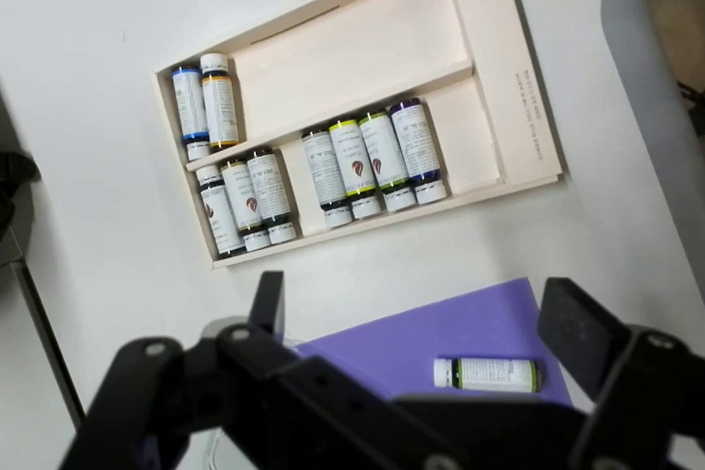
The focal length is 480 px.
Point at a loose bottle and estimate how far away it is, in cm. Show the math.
Location: (497, 375)
Edges: (434, 373), (541, 376)
Size in the image = √((541 - 434)² + (376 - 373)²) = 107 px
Actual size ≈ 7.9 cm
Distance from the camera = focal length · actual size / size in the image = 480 · 7.9 / 107 = 35.4 cm
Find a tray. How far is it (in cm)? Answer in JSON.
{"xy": [355, 49], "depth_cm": 39.2}
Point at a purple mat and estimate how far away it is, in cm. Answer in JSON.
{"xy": [467, 313], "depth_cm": 39.2}
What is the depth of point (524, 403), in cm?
9.7
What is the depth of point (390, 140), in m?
0.370
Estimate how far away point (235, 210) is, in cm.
41.3
